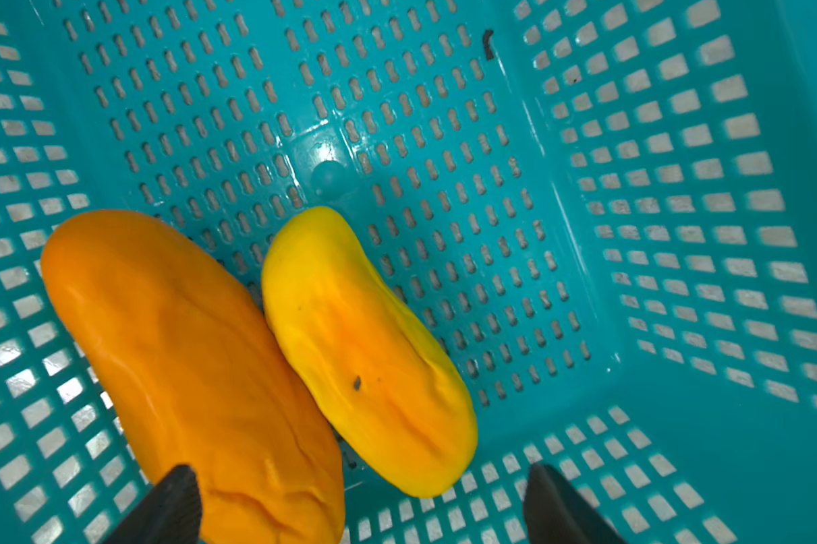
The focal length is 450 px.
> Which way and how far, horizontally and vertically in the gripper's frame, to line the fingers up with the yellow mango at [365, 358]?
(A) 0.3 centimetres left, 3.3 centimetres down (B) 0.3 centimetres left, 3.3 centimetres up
A
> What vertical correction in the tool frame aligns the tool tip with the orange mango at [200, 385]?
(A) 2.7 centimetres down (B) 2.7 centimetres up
A
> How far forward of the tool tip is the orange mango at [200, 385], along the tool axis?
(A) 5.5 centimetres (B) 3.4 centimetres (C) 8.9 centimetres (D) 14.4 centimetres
A
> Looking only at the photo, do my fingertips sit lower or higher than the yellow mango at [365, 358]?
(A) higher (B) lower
B
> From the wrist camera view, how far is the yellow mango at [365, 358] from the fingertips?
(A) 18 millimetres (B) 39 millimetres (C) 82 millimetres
C
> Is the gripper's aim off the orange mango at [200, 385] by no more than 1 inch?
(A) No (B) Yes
A
